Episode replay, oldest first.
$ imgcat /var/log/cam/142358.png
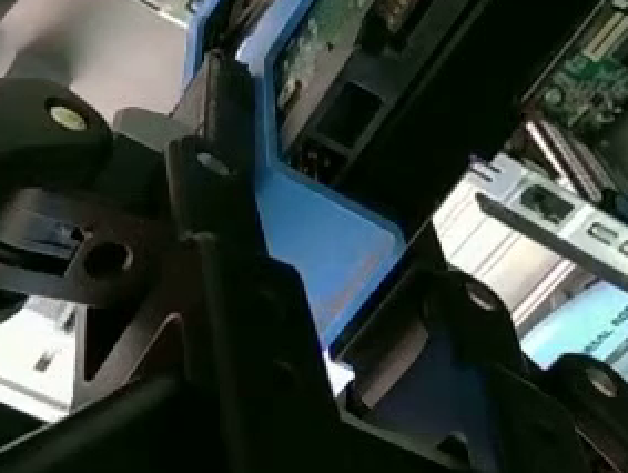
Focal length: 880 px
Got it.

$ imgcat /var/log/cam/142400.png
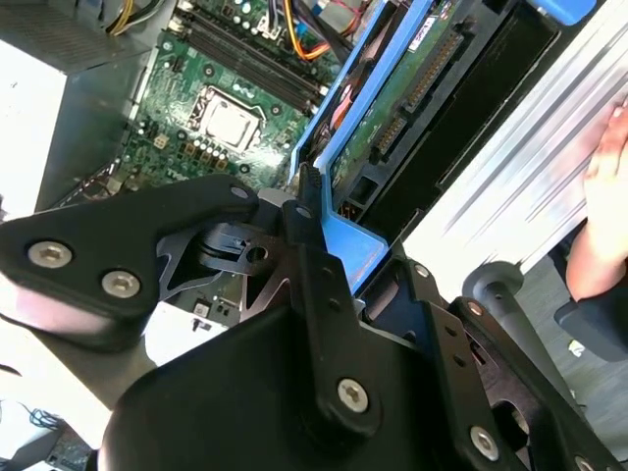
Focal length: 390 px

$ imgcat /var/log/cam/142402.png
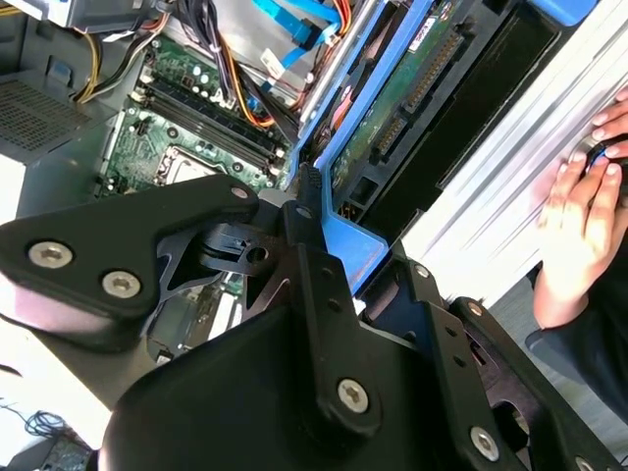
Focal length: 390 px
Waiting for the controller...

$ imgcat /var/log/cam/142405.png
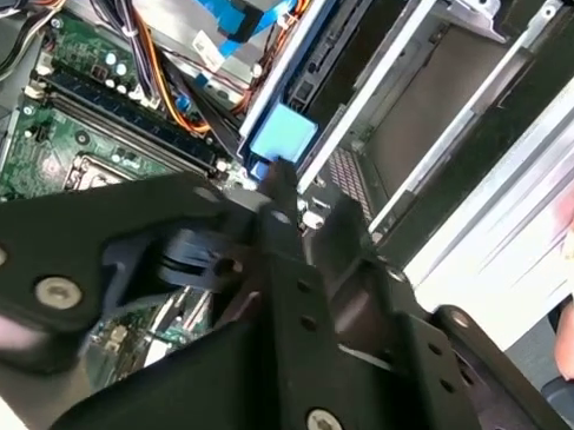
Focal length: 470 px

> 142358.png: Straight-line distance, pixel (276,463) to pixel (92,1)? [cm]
39.7 cm.
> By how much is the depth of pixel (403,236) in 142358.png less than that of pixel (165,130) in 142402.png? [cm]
26.3 cm.
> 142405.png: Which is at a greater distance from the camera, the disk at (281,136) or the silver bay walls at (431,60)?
The silver bay walls.
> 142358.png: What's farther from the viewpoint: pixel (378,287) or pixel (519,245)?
Pixel (519,245).
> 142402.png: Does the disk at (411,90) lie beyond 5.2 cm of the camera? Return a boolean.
True
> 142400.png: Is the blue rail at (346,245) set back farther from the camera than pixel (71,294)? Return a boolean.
True
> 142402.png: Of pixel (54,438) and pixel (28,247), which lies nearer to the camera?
Pixel (28,247).
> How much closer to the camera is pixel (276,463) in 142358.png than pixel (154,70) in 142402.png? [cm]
29.8 cm.
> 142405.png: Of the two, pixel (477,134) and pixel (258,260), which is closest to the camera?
Pixel (258,260).
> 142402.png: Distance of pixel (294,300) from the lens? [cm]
8.6 cm.
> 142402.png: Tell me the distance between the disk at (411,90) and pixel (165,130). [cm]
33.9 cm.
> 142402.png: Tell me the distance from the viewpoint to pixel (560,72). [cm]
38.9 cm.
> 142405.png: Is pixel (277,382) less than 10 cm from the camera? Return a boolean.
True
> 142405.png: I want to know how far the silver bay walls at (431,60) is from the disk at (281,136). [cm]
16.5 cm.
